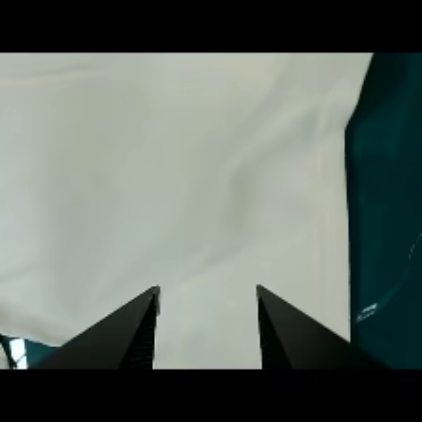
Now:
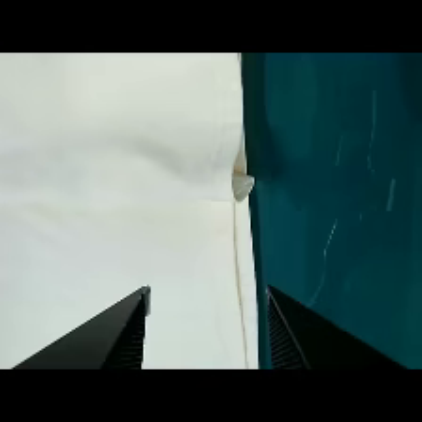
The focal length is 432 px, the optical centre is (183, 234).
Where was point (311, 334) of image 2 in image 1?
on the gripper
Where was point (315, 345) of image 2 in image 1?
on the gripper
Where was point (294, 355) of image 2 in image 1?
on the gripper
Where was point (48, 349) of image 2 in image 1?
on the gripper
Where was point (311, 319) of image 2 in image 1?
on the gripper
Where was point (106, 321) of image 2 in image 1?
on the gripper
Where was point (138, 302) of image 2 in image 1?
on the gripper
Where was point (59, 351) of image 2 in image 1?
on the gripper
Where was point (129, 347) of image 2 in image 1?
on the gripper
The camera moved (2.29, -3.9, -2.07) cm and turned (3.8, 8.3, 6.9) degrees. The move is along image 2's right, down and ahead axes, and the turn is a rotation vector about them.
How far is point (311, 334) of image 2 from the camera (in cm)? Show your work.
Same point in image 1: it moves with the camera, so can't triangulate
Depth ≈ 13.0 cm
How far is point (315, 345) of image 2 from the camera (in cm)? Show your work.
Same point in image 1: it moves with the camera, so can't triangulate
Depth ≈ 12.6 cm
